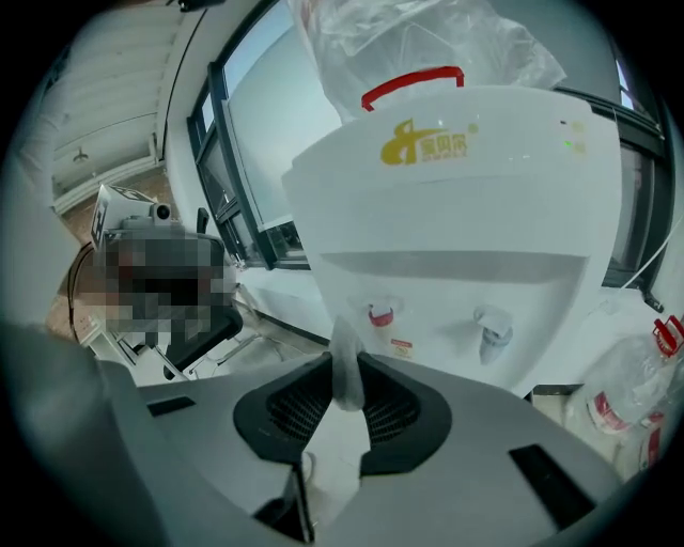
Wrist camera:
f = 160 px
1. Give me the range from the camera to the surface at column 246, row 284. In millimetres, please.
1283 millimetres
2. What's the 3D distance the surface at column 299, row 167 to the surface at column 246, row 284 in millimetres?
1427 millimetres
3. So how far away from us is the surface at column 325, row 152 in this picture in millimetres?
111 millimetres
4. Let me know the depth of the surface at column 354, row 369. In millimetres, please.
94 millimetres
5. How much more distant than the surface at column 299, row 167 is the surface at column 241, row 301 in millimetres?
1255 millimetres
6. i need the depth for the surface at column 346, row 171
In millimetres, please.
111 millimetres
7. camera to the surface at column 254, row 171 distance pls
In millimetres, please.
1049 millimetres
